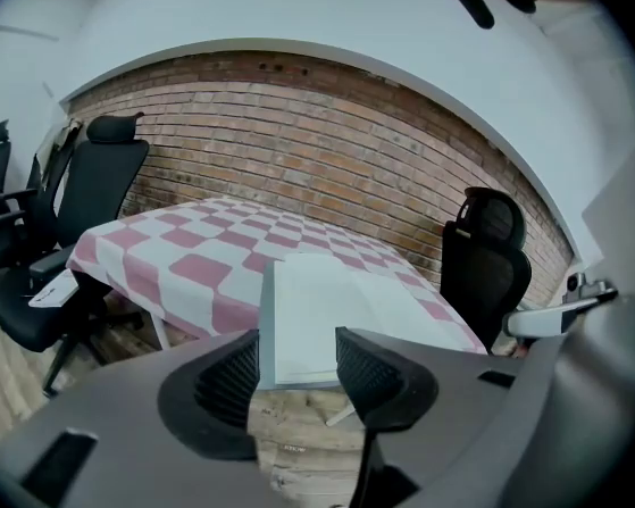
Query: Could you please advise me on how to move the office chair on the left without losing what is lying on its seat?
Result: Please take the white papers off the seat first, then roll the chair slowly by its backrest.
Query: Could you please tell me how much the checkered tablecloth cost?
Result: I'm sorry, but I can't tell the tablecloth's price from a photo.
Query: What's the depth to the spot at pixel (264, 102) in cm? Round it.
Result: 55
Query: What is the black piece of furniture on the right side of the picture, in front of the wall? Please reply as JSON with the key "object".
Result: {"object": "office chair"}
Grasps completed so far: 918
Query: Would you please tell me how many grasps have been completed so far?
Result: So far, 918 grasps have been completed.
